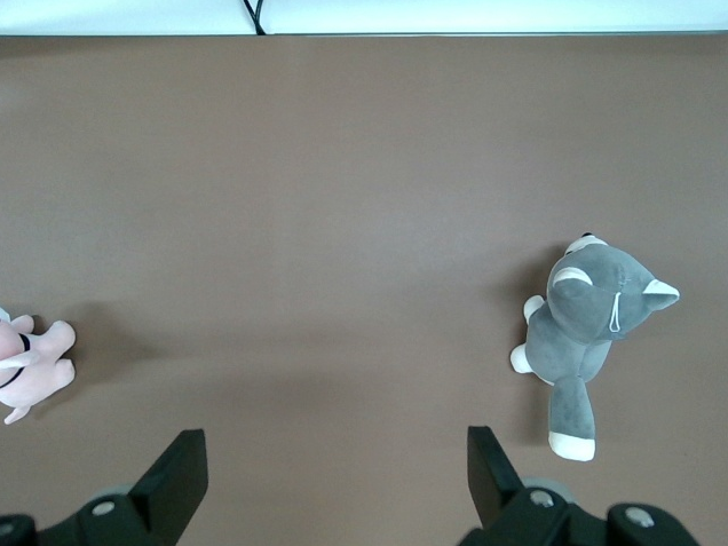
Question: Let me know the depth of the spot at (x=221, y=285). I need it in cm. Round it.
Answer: Close to 64cm.

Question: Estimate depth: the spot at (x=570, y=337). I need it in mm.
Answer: I'd estimate 534mm.

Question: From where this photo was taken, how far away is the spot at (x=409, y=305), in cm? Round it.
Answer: 64cm or so.

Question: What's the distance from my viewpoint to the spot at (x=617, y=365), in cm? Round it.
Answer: Close to 64cm.

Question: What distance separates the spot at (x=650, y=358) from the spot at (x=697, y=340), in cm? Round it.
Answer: Looks like 7cm.

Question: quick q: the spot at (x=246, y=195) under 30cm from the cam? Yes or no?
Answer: no

